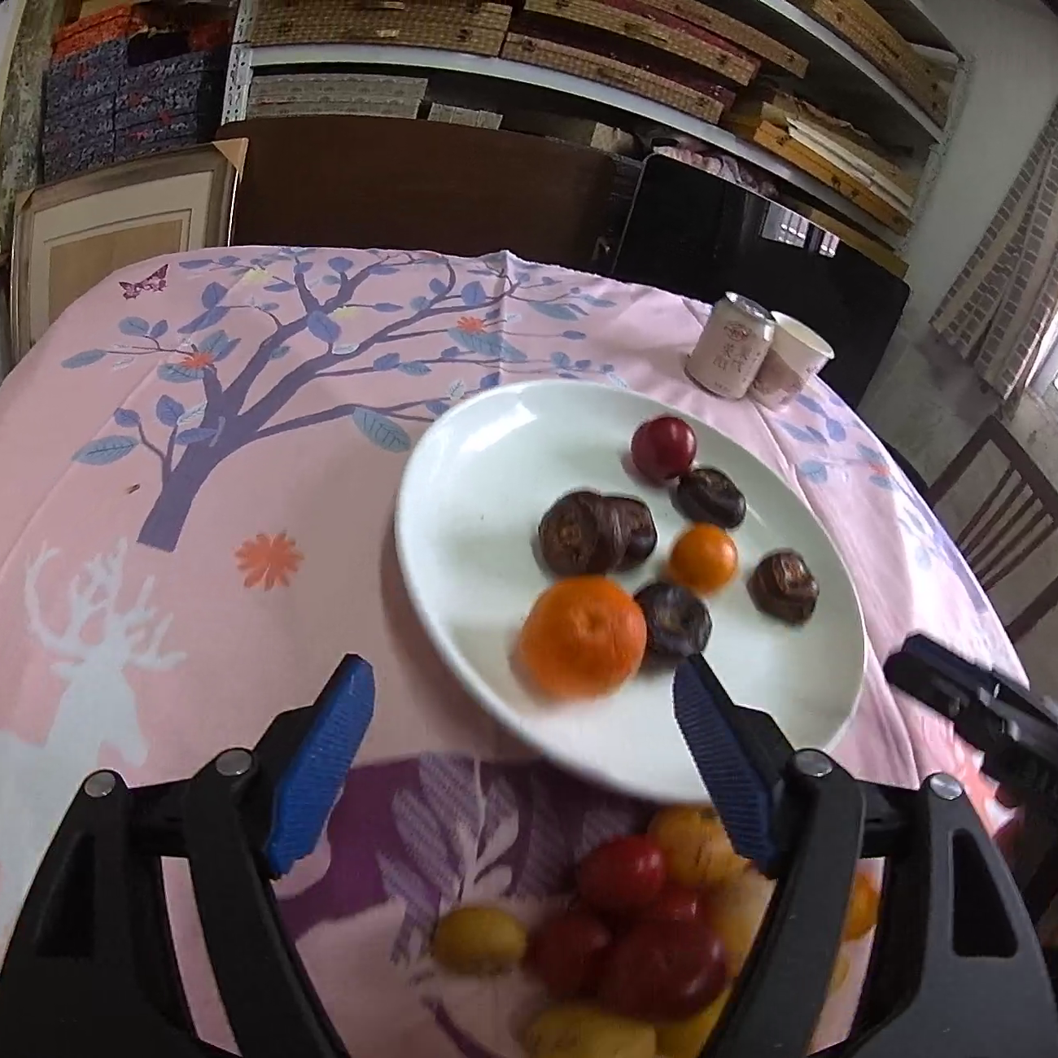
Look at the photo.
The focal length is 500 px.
Given the red fruit at <622, 876> and the mandarin at <581, 640>, the object that is smaller in reality is the red fruit.
Camera depth of the yellow fruit at <482, 942> relative to the mandarin at <581, 640>: closer.
the depth move for the red fruit at <622, 876> to reach the white plate at <487, 472>, relative to the camera, is farther
The answer for where the white plate at <487, 472> is vertically in the image relative to the red fruit at <622, 876> is up.
Considering only the image's vertical axis, the way the red fruit at <622, 876> lies from the mandarin at <581, 640> is down.
